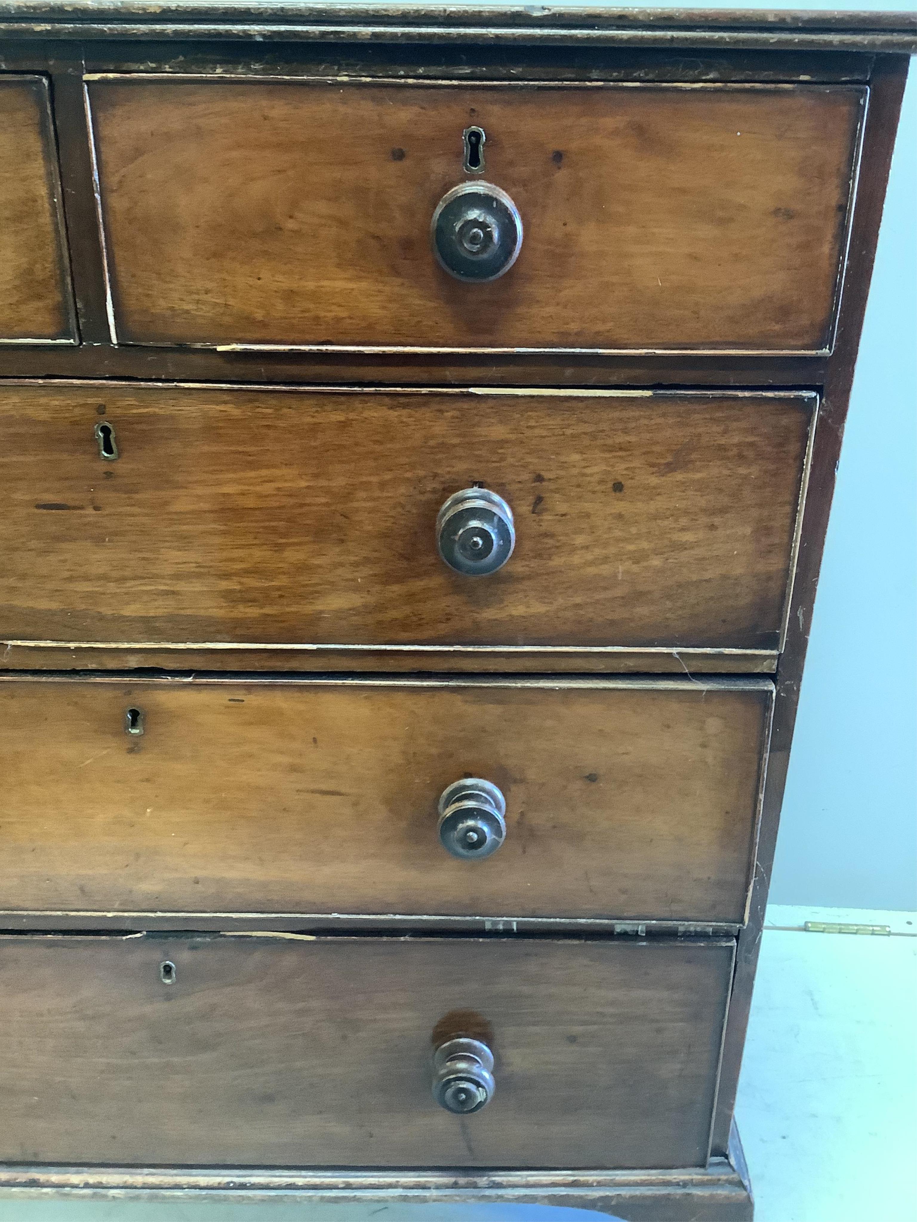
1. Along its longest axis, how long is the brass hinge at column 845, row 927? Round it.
7 centimeters.
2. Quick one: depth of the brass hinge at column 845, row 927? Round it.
112 centimeters.
